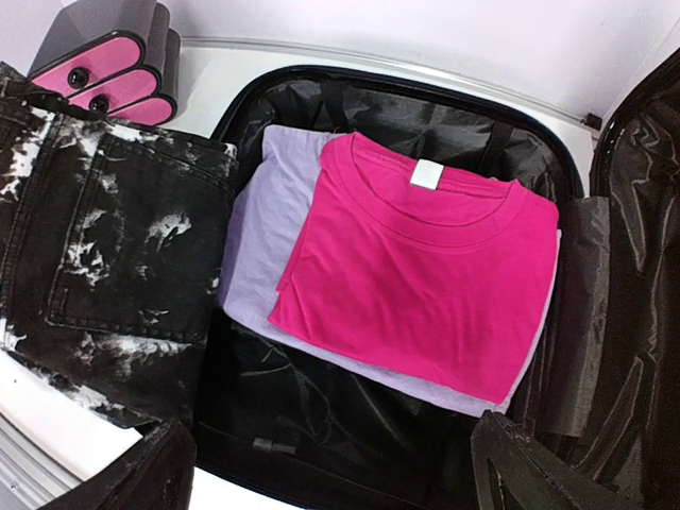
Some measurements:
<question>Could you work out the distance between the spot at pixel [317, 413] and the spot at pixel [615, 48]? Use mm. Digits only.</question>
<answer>631</answer>
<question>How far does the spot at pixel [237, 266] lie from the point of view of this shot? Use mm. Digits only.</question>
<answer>332</answer>
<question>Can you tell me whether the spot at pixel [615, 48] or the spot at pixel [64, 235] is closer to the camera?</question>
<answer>spot at pixel [64, 235]</answer>
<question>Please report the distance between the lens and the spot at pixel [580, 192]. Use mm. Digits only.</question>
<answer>305</answer>
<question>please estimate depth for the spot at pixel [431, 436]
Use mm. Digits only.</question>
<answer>319</answer>
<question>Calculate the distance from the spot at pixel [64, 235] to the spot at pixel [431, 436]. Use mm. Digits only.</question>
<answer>364</answer>
